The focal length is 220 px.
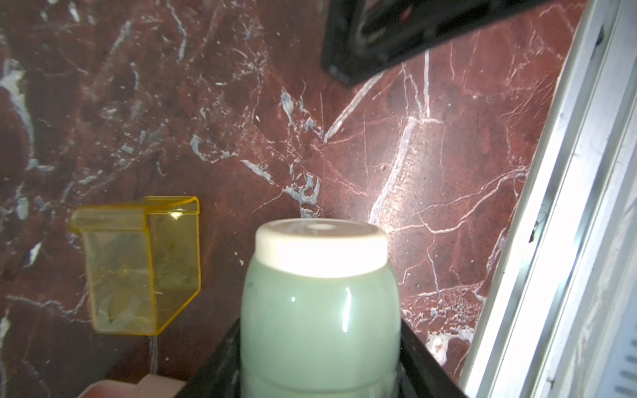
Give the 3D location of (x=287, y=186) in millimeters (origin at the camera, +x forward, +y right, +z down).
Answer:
(147, -20, -7)

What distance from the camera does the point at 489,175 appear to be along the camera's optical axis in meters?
0.152

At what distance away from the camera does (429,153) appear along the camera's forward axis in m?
0.150

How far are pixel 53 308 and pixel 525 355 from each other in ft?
1.057

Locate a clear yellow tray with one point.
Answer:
(137, 264)

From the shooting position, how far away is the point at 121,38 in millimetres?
139

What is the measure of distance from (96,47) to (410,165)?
0.211 m

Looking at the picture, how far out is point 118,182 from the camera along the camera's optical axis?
0.469ft

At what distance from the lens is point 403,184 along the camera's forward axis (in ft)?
0.493

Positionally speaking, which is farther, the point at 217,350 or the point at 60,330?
the point at 60,330

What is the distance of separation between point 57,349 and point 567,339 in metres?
0.349

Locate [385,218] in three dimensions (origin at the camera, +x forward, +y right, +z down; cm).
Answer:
(15.1, 4.5, 1.3)

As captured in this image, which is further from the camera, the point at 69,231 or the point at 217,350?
the point at 69,231

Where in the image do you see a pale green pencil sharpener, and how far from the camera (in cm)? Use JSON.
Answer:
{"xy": [319, 309], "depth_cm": 6.0}

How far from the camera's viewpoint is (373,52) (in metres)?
0.071

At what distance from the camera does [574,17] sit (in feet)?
0.490

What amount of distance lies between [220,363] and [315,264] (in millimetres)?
36

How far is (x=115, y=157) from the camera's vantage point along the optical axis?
142mm

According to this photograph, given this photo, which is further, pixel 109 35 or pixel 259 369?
pixel 109 35
